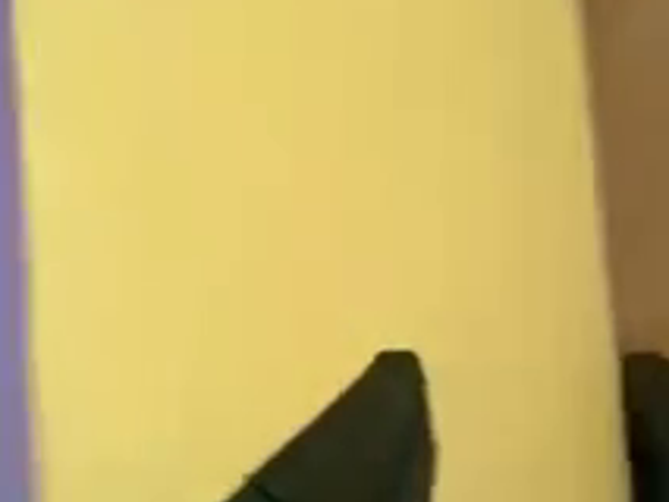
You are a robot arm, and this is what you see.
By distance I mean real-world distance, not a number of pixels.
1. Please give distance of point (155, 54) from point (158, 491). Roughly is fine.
109mm.
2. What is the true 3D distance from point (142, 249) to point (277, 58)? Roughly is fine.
66mm.
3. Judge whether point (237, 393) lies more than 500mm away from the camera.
No.
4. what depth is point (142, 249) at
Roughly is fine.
263mm.
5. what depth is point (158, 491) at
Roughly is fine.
248mm.
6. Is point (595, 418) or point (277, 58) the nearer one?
Point (595, 418).
